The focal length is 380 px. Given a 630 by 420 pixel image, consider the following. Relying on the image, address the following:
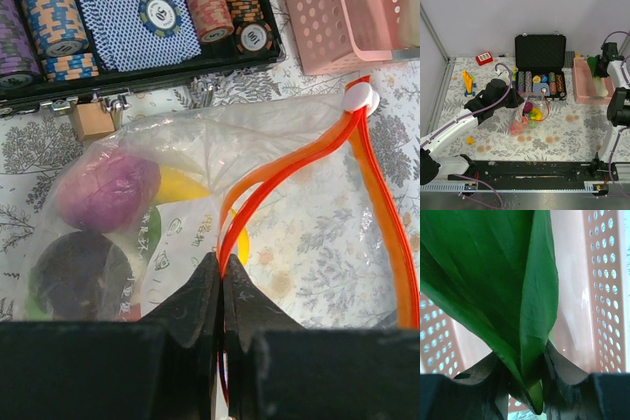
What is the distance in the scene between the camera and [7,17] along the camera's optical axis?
0.268 metres

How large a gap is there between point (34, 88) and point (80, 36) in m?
0.054

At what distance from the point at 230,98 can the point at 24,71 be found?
205mm

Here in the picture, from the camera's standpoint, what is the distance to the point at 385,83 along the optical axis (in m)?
0.535

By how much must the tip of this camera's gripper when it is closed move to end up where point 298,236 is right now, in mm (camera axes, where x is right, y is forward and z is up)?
(100, 288, -11)

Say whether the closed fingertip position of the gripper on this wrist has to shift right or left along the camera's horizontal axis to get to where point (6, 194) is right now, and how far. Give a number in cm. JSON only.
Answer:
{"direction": "left", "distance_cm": 16.3}

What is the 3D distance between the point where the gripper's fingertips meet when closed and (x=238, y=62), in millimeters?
276

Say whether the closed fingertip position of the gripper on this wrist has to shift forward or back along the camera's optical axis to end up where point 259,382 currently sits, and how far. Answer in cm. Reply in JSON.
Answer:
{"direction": "back", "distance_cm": 11.8}

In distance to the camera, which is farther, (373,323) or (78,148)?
(373,323)

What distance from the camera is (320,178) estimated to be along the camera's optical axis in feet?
1.510

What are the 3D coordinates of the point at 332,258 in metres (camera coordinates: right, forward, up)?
(0.153, 0.461, -0.061)

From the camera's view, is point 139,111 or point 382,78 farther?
point 382,78

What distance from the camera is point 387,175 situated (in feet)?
1.712

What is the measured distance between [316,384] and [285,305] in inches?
16.11

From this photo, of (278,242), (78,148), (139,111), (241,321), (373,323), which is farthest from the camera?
(373,323)

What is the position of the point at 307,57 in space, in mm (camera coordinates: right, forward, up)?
(117, 445, 181)

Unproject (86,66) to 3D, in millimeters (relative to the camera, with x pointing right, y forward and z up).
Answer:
(-94, 291, 110)

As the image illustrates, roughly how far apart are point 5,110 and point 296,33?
0.336 metres

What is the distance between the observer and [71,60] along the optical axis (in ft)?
0.937

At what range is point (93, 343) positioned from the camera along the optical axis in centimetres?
3.3

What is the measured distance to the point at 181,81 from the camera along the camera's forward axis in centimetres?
35.0

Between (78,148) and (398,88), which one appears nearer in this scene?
(78,148)

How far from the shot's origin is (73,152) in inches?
12.83

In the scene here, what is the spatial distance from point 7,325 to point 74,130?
1.040 ft

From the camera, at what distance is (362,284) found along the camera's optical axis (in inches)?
18.97

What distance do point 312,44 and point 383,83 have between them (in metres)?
0.167

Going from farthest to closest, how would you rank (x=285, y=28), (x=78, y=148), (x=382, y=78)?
1. (x=382, y=78)
2. (x=285, y=28)
3. (x=78, y=148)
